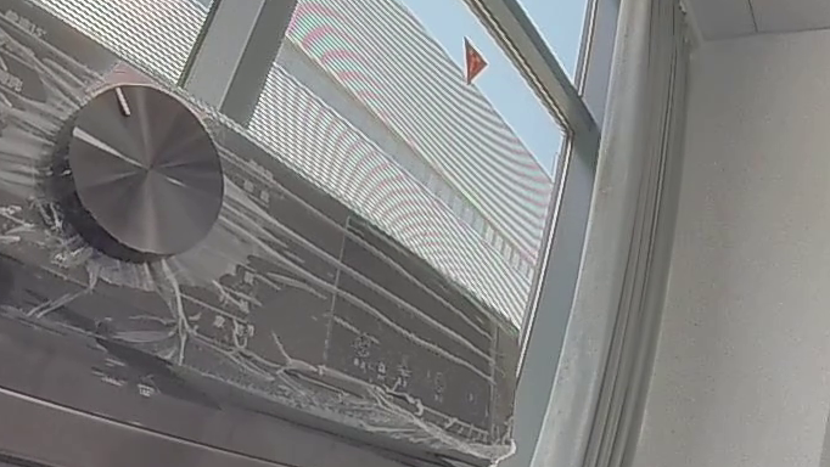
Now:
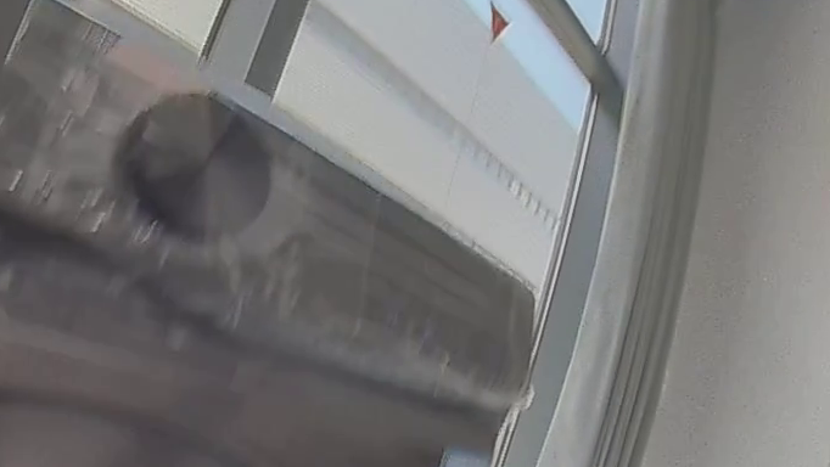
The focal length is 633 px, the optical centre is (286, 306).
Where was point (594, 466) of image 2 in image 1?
out of view
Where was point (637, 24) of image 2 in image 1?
[611, 68]
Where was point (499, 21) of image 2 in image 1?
[475, 63]
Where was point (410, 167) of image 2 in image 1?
[385, 210]
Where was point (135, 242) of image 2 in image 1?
[61, 260]
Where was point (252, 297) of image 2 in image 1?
[199, 330]
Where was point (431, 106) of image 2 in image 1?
[406, 149]
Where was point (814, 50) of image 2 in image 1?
[786, 92]
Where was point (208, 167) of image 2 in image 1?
[148, 176]
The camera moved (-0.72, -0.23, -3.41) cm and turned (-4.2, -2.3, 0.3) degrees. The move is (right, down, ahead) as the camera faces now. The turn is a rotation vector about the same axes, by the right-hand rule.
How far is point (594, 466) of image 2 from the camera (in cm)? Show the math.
In image 1: out of view, so can't triangulate
Estimated depth ≈ 182.1 cm
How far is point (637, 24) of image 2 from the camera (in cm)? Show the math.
In image 1: (611, 68)
Lens distortion: too large to triangulate
Estimated depth ≈ 203.0 cm
